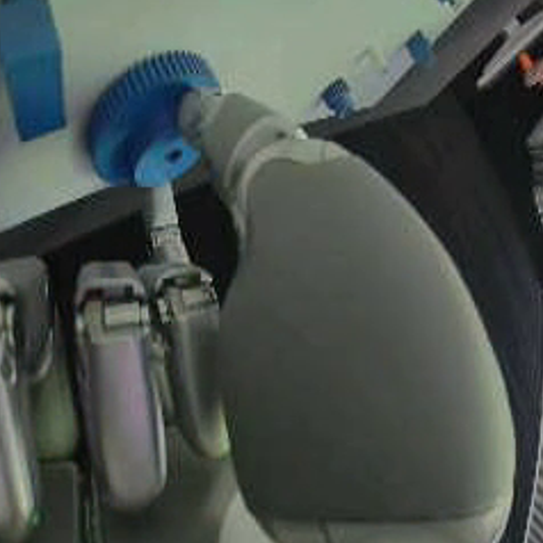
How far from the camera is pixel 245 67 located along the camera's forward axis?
13.5cm

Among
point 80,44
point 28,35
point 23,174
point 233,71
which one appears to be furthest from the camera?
point 233,71

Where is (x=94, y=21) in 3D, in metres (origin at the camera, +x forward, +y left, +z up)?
(0.066, 0.050, 0.057)

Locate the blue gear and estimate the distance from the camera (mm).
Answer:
(149,117), 108 mm

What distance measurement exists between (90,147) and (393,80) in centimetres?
32.5

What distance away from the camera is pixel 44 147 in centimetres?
9.3

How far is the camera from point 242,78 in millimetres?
142

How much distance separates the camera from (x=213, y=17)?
0.094 meters

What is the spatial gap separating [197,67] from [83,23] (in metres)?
0.048

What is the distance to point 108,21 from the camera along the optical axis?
0.227 feet

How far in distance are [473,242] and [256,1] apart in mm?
1622

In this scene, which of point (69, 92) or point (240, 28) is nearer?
point (69, 92)

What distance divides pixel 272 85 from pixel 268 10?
5.9 centimetres

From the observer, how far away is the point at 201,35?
99 millimetres

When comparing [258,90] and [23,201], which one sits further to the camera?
[258,90]

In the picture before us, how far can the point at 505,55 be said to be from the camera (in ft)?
3.656

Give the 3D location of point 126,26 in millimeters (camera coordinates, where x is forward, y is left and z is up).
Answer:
(75, 44, 60)

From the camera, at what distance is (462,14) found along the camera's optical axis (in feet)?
0.818
